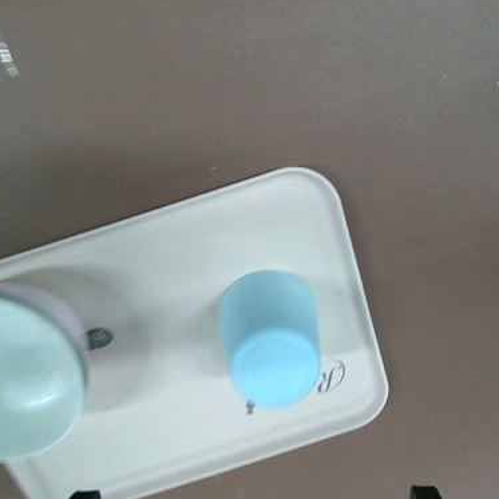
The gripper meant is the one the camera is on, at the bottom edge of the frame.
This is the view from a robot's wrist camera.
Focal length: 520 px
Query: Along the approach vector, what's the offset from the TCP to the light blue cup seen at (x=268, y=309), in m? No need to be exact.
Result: ~0.17 meters
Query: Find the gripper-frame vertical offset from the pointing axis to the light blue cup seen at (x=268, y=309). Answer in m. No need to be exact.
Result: 0.04 meters up
